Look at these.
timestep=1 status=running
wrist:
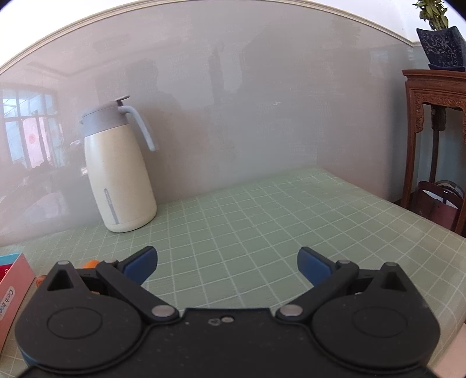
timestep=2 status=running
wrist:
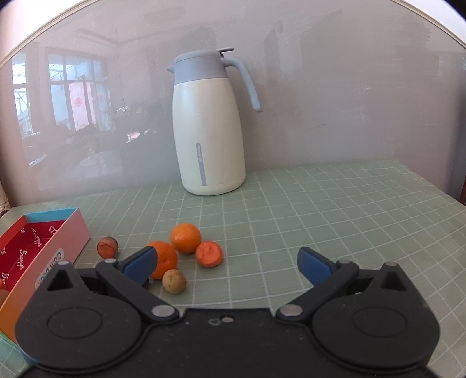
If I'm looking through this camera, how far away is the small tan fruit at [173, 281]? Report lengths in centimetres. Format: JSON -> {"answer_cm": 19.4}
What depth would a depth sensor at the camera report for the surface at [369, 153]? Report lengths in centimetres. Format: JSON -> {"answer_cm": 50.4}
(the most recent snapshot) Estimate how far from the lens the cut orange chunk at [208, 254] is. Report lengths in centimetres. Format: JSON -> {"answer_cm": 23.5}
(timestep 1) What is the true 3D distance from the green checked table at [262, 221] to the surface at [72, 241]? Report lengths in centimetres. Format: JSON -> {"answer_cm": 42.7}
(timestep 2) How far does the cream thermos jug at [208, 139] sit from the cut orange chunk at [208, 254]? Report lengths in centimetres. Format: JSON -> {"answer_cm": 20.1}
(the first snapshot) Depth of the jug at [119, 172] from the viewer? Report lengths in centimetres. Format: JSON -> {"answer_cm": 37.4}
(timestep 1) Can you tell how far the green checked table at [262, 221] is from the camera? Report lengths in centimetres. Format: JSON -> {"answer_cm": 37.9}
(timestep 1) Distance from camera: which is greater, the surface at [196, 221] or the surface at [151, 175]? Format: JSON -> {"answer": "surface at [151, 175]"}
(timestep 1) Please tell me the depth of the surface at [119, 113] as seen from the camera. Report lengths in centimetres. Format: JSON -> {"answer_cm": 36.0}
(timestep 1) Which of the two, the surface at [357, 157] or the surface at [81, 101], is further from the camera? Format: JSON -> {"answer": "surface at [357, 157]"}
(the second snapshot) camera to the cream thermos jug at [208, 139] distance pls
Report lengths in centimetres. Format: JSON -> {"answer_cm": 35.5}
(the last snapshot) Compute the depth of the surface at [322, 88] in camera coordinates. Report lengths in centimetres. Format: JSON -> {"answer_cm": 43.6}
